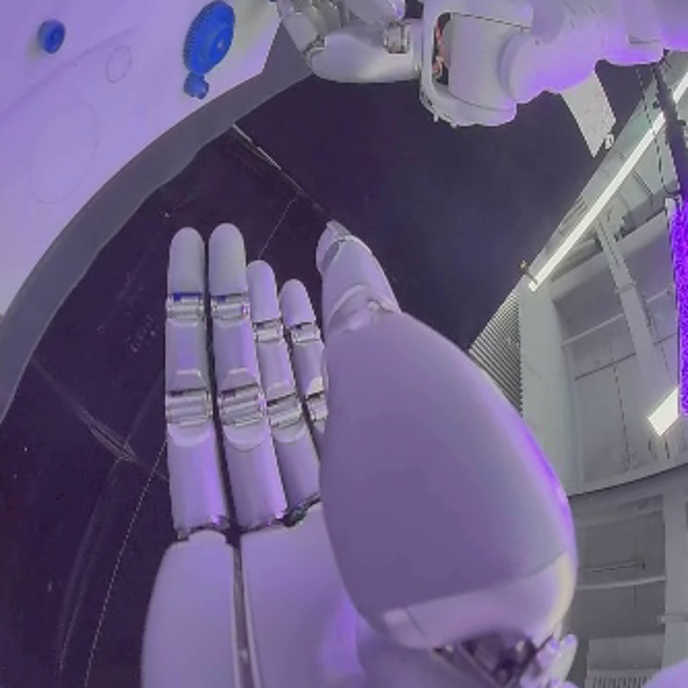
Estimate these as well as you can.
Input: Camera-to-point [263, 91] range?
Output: 378 mm
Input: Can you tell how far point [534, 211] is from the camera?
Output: 891 mm
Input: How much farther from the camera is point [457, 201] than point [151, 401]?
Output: 290 mm
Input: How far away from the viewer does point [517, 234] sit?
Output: 939 mm
